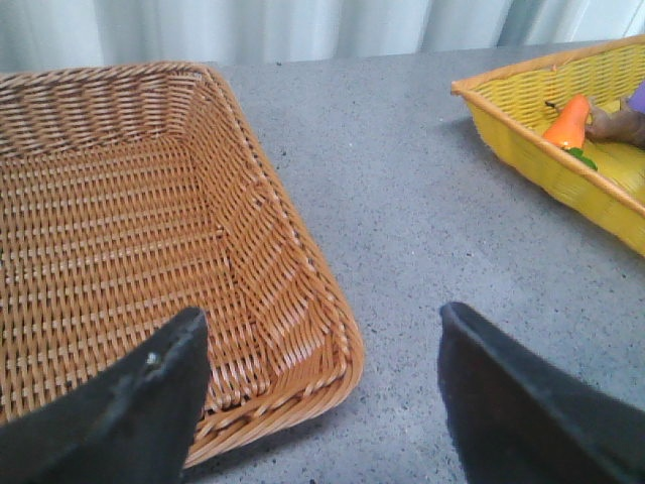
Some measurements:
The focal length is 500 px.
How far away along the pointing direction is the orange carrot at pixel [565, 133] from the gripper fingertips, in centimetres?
37.3 centimetres
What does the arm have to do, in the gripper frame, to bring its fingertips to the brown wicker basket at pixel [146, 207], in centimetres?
12.9 centimetres to the left, 4.9 centimetres down, 26.0 centimetres forward
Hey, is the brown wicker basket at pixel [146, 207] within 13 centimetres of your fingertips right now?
no
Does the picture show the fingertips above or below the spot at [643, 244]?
below
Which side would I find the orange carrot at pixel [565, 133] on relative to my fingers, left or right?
right
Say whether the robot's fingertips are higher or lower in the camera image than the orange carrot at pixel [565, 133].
lower
